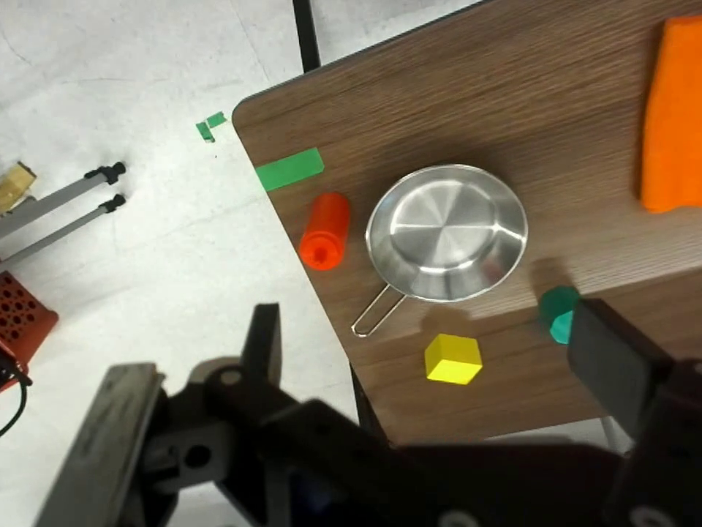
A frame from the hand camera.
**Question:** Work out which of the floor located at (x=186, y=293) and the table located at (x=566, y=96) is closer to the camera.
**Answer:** the table

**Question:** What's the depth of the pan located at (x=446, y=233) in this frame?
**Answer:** 49.3 cm

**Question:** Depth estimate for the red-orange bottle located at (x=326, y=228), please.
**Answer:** 41.0 cm

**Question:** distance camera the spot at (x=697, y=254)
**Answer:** 49.1 cm

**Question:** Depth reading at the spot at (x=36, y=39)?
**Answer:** 111.5 cm

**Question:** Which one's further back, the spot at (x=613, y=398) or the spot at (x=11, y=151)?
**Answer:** the spot at (x=11, y=151)

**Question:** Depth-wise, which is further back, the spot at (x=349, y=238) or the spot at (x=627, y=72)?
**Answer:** the spot at (x=349, y=238)

